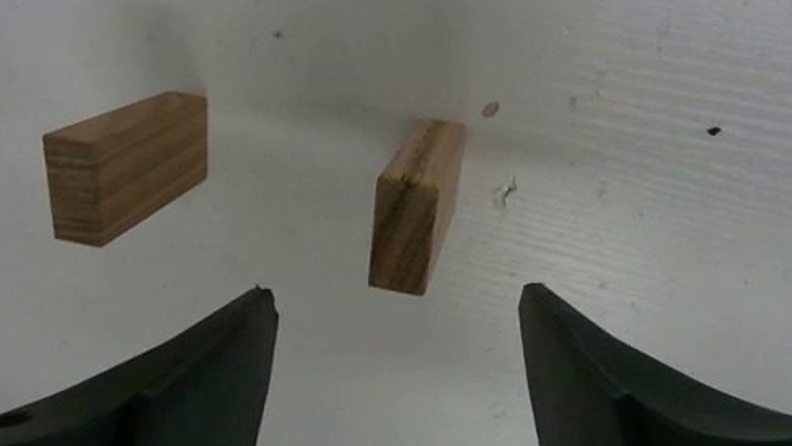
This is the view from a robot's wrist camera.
- In gripper-forward terms, how far away is the light tan wooden block at (119, 165) from the tips? Answer in a sentence.
- The gripper's remaining advance to be level with the light tan wooden block at (119, 165) is 3.8cm.
- Do we move right or left to line up with the light tan wooden block at (119, 165)? Answer in a sentence.
- With the gripper as reference, the light tan wooden block at (119, 165) sits to the left.
